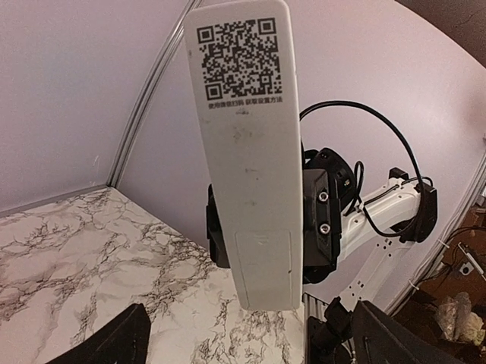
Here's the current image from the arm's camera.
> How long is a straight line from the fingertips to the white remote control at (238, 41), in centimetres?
10.2
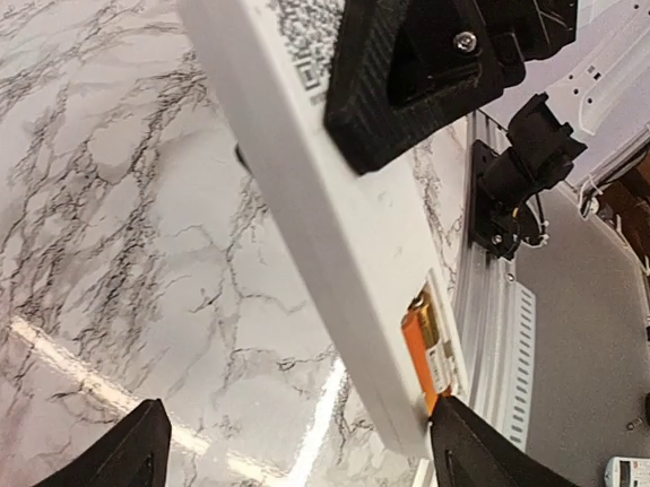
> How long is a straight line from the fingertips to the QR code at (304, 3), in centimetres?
10.0
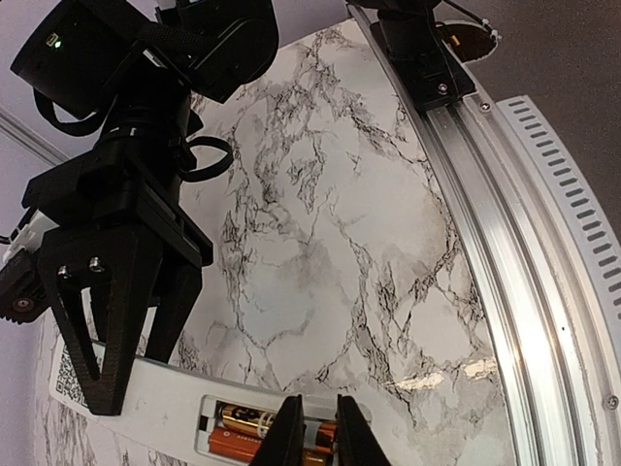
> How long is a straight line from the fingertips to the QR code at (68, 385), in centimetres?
11.8
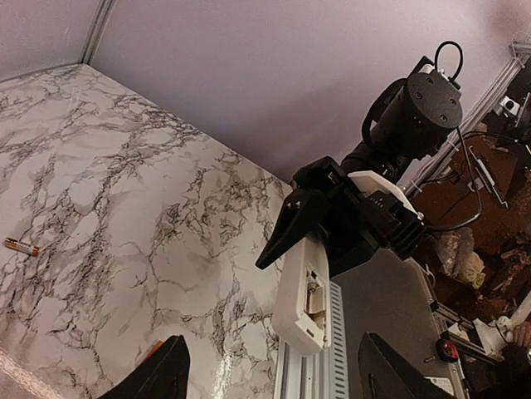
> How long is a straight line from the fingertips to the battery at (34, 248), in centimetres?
29.7
